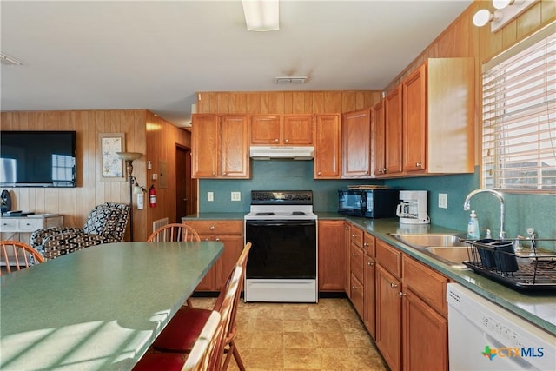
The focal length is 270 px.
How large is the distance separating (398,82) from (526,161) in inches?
73.8

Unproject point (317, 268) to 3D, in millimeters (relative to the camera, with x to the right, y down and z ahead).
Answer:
(430, 898, 2971)

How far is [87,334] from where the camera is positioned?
2.49ft

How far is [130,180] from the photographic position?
4480mm

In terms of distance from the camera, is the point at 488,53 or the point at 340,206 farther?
the point at 340,206

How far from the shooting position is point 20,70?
2.90m

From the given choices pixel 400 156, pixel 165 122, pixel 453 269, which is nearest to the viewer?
pixel 453 269

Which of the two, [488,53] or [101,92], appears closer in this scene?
[488,53]

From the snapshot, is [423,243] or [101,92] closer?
[423,243]

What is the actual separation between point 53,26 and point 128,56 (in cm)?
57

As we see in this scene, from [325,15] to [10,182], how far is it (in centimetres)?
538

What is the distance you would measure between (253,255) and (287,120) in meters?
1.63

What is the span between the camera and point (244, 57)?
2.57 meters

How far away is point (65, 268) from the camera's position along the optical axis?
136cm

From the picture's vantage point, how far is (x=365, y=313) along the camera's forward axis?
2283 millimetres

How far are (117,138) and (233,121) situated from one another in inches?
94.9

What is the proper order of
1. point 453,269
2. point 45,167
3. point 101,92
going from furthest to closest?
point 45,167
point 101,92
point 453,269

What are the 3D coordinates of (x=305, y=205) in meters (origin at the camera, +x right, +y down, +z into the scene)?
(0.35, 0.25, 3.46)

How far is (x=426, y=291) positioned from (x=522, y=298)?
496 mm

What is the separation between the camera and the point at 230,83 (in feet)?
10.5

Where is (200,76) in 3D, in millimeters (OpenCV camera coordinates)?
(-860, -1210, 3020)

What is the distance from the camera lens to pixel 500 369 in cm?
83

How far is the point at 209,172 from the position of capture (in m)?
3.28
